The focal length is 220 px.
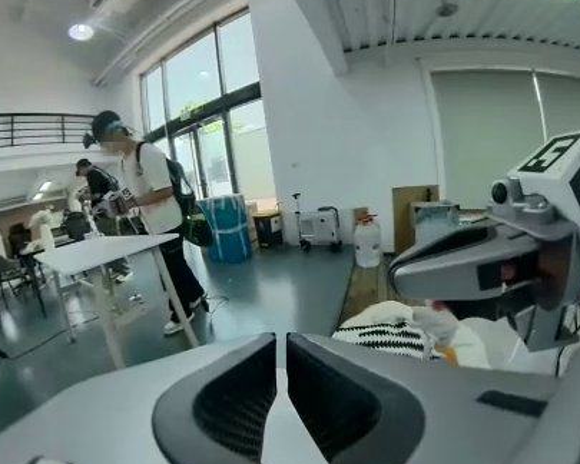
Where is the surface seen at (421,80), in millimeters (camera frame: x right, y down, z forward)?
(1696, -1905, 2191)

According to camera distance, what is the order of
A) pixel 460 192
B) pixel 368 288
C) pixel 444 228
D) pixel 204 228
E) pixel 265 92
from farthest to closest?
pixel 265 92
pixel 460 192
pixel 444 228
pixel 368 288
pixel 204 228

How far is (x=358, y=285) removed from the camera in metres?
1.99

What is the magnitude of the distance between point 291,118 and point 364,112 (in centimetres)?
103.4

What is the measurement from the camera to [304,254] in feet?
9.27

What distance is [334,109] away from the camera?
2.70 m

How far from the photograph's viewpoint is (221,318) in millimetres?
1555

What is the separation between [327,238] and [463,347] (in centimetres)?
196.9

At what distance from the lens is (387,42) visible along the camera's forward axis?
6.578ft

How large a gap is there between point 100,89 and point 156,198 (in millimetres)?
6038

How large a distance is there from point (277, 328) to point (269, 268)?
1100 mm

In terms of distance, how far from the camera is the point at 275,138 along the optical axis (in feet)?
10.19

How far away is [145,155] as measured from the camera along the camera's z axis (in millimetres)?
1120

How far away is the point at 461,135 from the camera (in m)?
2.24

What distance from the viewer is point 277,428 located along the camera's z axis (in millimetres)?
327

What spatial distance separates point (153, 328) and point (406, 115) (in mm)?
3523

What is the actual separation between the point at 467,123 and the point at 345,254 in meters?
2.34

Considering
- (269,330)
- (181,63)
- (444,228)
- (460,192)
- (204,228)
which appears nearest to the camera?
(269,330)

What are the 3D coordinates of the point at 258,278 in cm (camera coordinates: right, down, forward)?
(-32.9, 49.3, 223.6)

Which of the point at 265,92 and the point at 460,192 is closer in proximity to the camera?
the point at 460,192

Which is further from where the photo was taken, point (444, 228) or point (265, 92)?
point (265, 92)

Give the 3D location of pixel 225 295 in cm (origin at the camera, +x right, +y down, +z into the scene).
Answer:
(-59.4, 59.5, 191.5)

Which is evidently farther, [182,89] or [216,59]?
[182,89]
